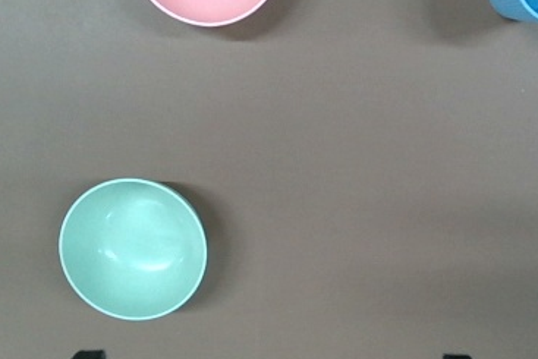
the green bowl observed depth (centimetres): 57
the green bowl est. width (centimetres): 14
